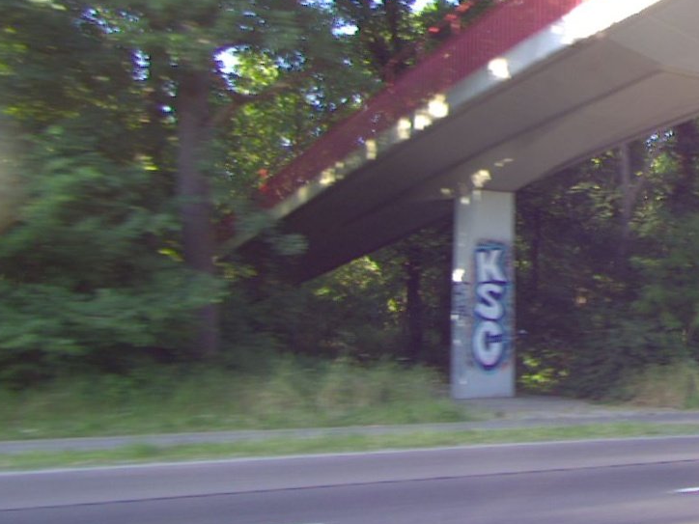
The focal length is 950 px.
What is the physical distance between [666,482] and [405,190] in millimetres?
14928

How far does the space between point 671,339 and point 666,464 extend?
10.6 metres

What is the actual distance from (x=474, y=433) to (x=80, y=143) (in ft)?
31.1

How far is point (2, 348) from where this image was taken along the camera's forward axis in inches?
585

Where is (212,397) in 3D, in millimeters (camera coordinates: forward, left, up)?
(15008, 1937, -1948)

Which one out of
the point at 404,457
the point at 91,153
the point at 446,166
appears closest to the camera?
the point at 404,457

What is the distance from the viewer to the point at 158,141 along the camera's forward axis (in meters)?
18.2

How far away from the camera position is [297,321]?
21.6 metres

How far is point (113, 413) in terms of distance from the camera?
13992mm

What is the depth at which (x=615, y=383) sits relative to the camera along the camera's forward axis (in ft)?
59.8

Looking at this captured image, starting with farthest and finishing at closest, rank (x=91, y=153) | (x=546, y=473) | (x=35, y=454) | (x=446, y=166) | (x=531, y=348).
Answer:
(x=531, y=348) → (x=446, y=166) → (x=91, y=153) → (x=35, y=454) → (x=546, y=473)

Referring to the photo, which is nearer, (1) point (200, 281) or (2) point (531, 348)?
(1) point (200, 281)

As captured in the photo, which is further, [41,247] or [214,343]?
[214,343]

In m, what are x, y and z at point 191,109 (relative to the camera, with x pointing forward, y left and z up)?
(17.38, 2.52, 2.46)

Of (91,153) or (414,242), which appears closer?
(91,153)

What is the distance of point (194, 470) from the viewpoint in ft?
27.7

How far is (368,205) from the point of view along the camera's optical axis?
2410 cm

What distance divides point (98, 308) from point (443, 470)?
26.6 ft

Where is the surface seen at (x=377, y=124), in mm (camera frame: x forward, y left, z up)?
(19559, -634, 2639)

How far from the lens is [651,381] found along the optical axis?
57.4 ft

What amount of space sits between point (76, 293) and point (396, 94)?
282 inches

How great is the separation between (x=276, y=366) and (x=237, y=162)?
3.29 m

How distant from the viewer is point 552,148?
17.6 m
